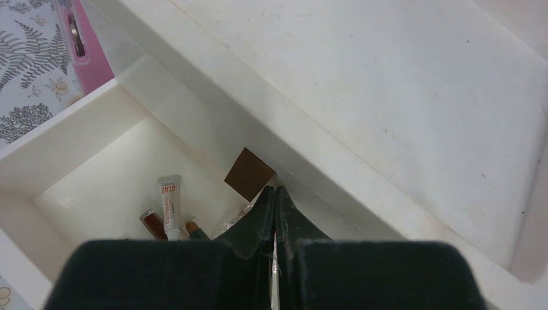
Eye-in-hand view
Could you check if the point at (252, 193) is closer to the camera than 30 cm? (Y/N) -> Y
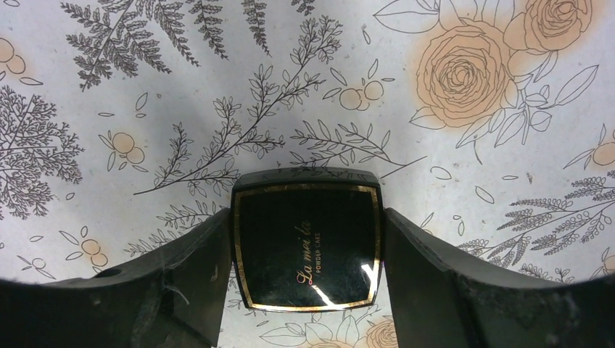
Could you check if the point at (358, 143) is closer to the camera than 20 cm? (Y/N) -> Y
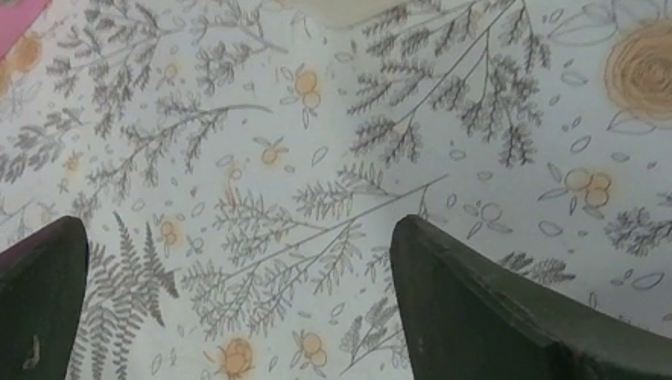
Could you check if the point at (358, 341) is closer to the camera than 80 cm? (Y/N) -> Y
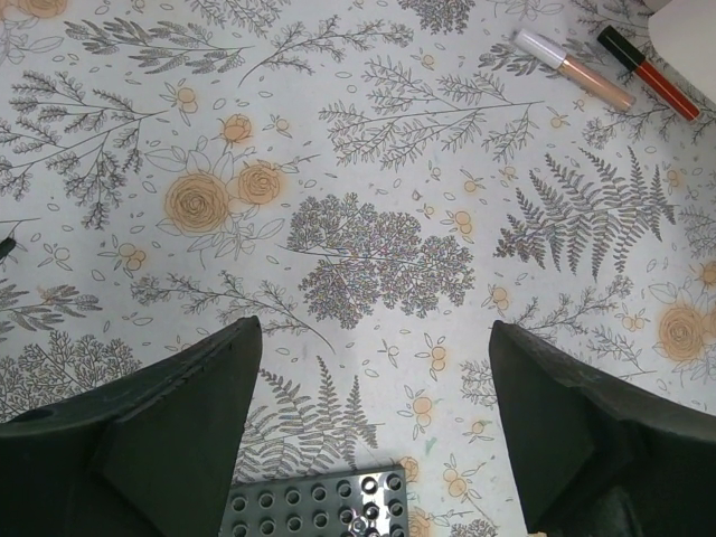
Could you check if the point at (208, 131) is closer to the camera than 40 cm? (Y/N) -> Y
